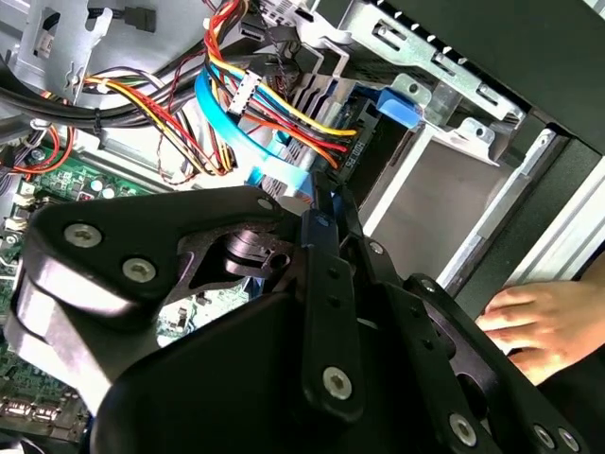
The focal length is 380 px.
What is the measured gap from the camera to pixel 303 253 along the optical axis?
0.328ft

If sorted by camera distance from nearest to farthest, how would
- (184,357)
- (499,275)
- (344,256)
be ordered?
(184,357), (344,256), (499,275)

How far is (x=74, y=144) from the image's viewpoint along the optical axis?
0.893 ft

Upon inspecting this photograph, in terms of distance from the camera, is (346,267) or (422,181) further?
(422,181)

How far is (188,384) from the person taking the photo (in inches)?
2.40

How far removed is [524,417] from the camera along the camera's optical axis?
0.081 metres

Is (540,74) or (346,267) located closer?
(346,267)

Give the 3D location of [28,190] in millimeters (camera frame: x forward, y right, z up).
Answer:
(270, -199, 25)

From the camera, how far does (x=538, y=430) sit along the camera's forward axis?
79 mm

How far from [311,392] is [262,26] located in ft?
0.655

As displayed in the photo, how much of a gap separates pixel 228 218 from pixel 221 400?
49mm

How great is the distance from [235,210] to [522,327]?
1.276 ft

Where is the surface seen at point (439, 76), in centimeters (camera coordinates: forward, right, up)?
(13.5, 5.0, 5.4)

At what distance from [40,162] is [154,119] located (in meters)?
0.121

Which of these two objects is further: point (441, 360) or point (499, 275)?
point (499, 275)

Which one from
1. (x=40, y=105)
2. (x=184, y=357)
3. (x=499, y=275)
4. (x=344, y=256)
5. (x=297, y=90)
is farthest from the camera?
(x=297, y=90)

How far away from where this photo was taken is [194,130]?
27.6 centimetres

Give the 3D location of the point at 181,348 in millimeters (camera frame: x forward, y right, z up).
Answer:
(67, -22, -22)

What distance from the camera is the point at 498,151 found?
0.510 ft

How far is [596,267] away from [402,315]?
442mm

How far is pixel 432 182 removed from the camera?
0.242 meters

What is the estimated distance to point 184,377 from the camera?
0.062 metres
